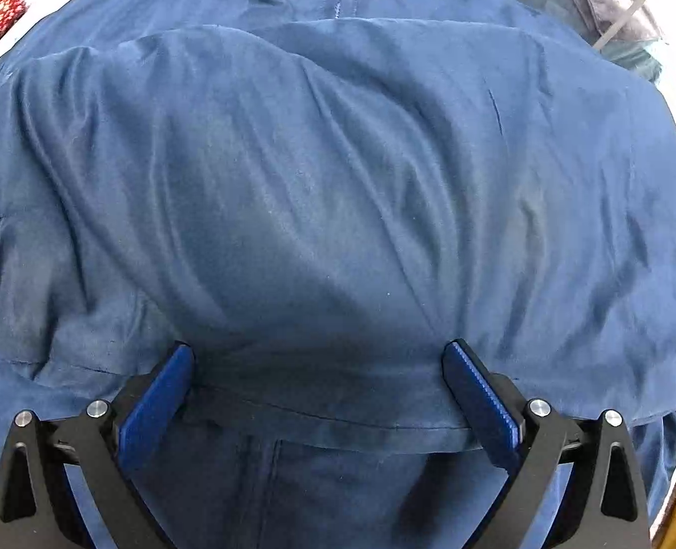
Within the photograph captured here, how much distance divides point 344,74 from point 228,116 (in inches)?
1.90

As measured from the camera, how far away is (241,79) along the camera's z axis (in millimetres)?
96

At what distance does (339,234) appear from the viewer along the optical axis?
0.325 feet

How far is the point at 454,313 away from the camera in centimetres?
10.4

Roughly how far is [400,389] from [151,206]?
0.110 m

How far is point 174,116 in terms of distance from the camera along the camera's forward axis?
0.303 feet

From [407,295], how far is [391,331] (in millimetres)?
13

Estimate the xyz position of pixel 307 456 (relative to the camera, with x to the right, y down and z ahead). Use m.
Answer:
(-0.010, 0.068, 0.101)

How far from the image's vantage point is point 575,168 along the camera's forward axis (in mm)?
106

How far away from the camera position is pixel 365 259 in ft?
0.327

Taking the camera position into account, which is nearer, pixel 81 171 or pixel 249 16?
pixel 81 171

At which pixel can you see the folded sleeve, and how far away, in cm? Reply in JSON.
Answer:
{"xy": [319, 180], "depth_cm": 9.9}

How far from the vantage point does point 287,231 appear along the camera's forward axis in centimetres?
9.6

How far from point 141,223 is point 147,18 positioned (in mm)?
135

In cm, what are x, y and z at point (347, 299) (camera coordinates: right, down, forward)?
(0.3, 0.8, 9.9)

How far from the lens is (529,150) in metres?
0.106
